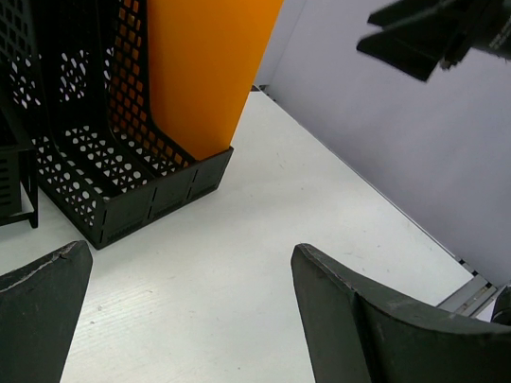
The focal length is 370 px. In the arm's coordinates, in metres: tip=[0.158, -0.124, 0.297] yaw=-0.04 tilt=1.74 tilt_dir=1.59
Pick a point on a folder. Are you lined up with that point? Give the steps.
Folder: at (211, 25)
Going straight down, the gripper lands: below the picture
Error right in the picture ≈ 0.018 m
Error up in the picture ≈ 0.421 m
Picture right, in the arm's axes = (cos(yaw), sin(yaw)) = (cos(-0.04), sin(-0.04)) = (0.999, -0.040)
Picture up, in the arm's axes = (-sin(yaw), cos(yaw)) = (0.040, 0.999)
Move = error right · picture right + error up · picture up = 0.018 · (0.999, -0.040) + 0.421 · (0.040, 0.999) = (0.035, 0.420) m
New position = tip + move = (0.158, -0.124) + (0.035, 0.420) = (0.193, 0.296) m
Length of the move = √(0.035² + 0.420²) = 0.421 m
Lined up (within 0.02 m)? 0.421 ≥ 0.02, so no
